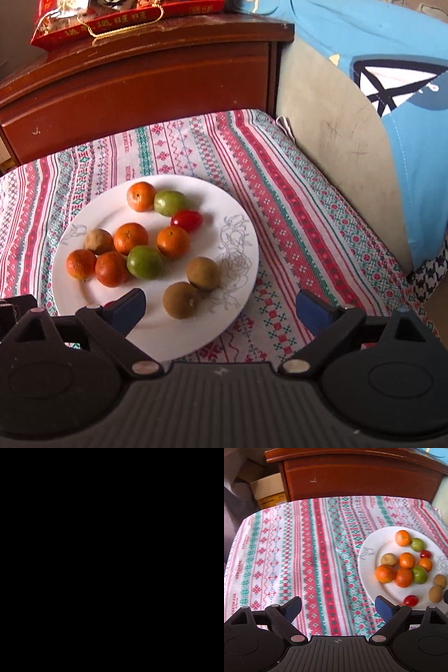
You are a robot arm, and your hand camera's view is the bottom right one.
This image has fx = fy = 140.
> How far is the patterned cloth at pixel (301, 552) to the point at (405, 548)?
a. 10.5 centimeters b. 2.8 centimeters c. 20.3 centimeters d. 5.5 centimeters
c
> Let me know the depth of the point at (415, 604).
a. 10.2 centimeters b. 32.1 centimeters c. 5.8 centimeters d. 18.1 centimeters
d
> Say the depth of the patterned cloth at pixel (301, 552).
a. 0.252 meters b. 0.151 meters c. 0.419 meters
a
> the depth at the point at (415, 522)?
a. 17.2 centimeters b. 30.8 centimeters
b
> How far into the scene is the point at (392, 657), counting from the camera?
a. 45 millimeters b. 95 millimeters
a
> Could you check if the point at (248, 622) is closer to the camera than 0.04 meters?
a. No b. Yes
a
